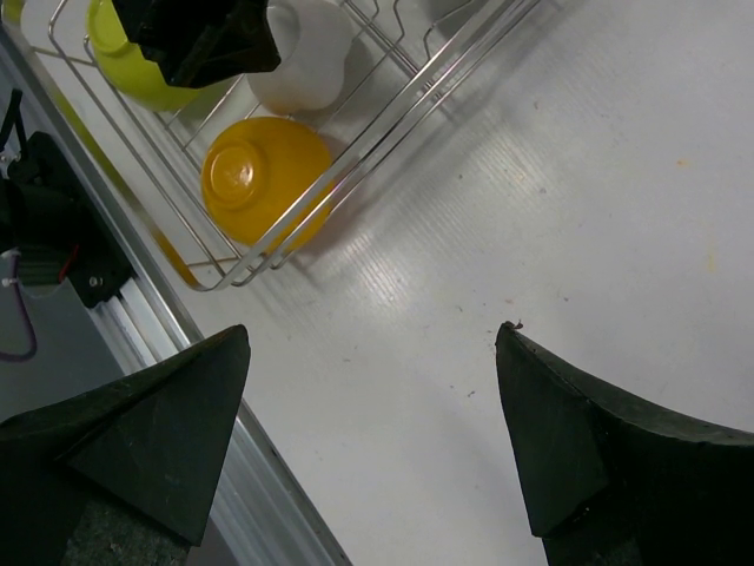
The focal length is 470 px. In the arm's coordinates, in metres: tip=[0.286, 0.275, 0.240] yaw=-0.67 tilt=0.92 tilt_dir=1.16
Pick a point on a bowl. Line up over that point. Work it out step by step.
Bowl: pixel (134, 76)
Going straight down, the gripper lands at: (476, 305)
Offset right in the image: about -0.267 m
Offset up in the image: about 0.189 m
Image right, in the arm's axes = (cos(yaw), sin(yaw)) = (cos(-0.67), sin(-0.67)) = (0.784, -0.621)
Image up, in the arm's axes = (-sin(yaw), cos(yaw)) = (0.621, 0.784)
Move = offset right * image right + offset up * image up = -0.267 * (0.784, -0.621) + 0.189 * (0.621, 0.784) = (-0.092, 0.314) m
Target = tip + move = (0.286, 0.275) + (-0.092, 0.314) = (0.194, 0.589) m
Length of the move = sqrt((-0.092)^2 + 0.314^2) = 0.327 m
Lined up before moving (within 0.02 m)? 0.327 >= 0.02, so no
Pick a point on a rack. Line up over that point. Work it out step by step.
Rack: pixel (394, 67)
Going straight down, the gripper lands at: (476, 305)
Offset right in the image: about -0.066 m
Offset up in the image: about 0.196 m
Image right, in the arm's axes = (cos(yaw), sin(yaw)) = (cos(-0.67), sin(-0.67)) = (0.784, -0.621)
Image up, in the arm's axes = (-sin(yaw), cos(yaw)) = (0.621, 0.784)
Move = offset right * image right + offset up * image up = -0.066 * (0.784, -0.621) + 0.196 * (0.621, 0.784) = (0.070, 0.195) m
Target = tip + move = (0.286, 0.275) + (0.070, 0.195) = (0.356, 0.470) m
Length of the move = sqrt(0.070^2 + 0.195^2) = 0.207 m
Lined up before moving (within 0.02 m)? 0.207 >= 0.02, so no
